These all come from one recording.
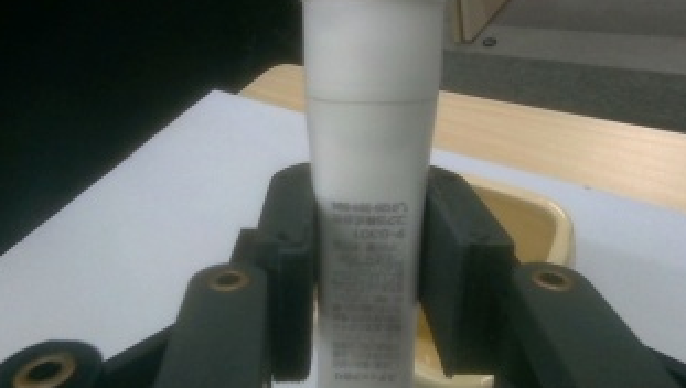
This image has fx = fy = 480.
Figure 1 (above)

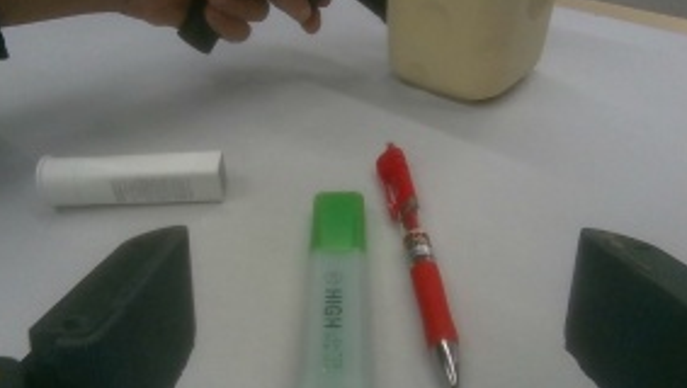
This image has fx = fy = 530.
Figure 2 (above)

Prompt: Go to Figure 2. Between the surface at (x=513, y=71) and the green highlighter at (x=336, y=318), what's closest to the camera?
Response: the green highlighter at (x=336, y=318)

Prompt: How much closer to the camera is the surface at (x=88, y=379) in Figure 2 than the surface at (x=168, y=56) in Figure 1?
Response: 968 mm

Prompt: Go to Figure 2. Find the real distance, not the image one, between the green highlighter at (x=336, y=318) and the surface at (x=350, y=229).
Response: 49 mm

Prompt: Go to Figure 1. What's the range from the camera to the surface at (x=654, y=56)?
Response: 1506 mm

